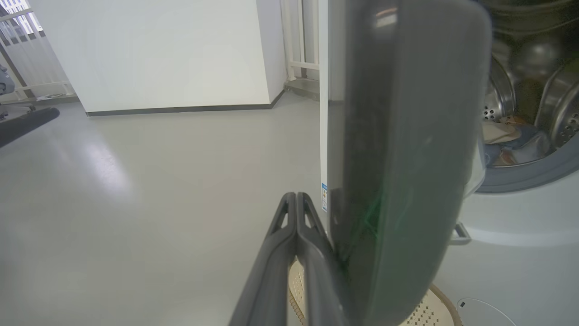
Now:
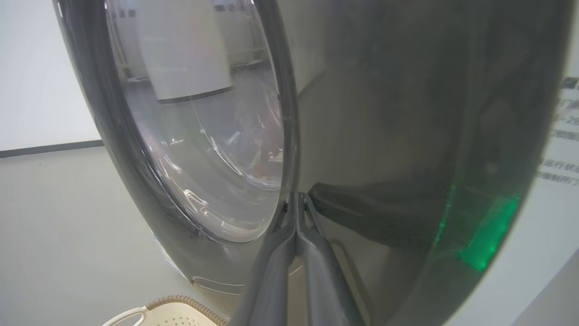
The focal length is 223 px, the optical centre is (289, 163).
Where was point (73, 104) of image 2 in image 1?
[230, 77]
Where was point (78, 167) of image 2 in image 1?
[235, 127]
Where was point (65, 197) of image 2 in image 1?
[233, 148]
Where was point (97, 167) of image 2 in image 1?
[249, 129]
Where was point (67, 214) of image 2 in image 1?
[238, 160]
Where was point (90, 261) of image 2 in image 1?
[264, 195]
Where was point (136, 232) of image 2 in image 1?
[292, 182]
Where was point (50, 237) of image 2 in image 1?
[232, 174]
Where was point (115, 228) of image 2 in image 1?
[275, 176]
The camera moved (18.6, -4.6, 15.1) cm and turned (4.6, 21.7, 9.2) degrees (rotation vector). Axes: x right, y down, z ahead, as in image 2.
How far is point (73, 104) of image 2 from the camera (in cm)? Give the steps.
Same point in image 1: (230, 77)
Lens distortion: too large to triangulate
Estimated depth ≈ 134.5 cm
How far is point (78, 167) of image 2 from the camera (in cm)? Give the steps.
Same point in image 1: (235, 127)
Lens distortion: too large to triangulate
Estimated depth ≈ 113.5 cm
